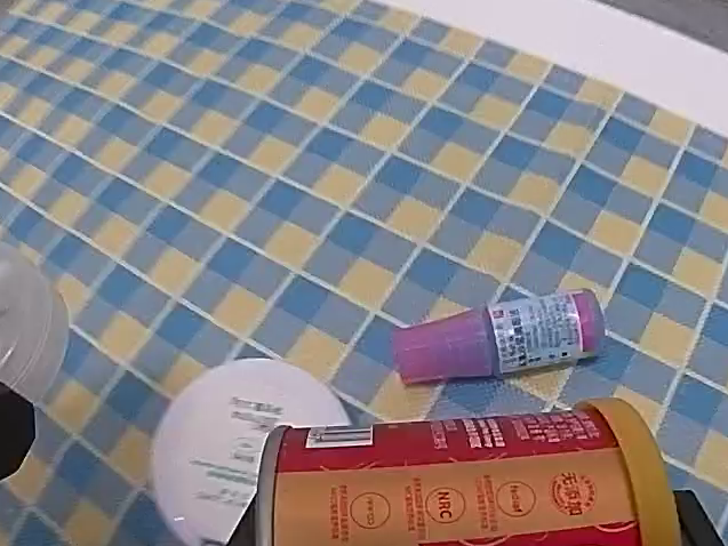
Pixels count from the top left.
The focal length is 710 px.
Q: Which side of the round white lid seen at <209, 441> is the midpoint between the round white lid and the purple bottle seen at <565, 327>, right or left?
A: Right
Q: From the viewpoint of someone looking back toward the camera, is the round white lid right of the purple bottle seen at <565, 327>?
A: Yes
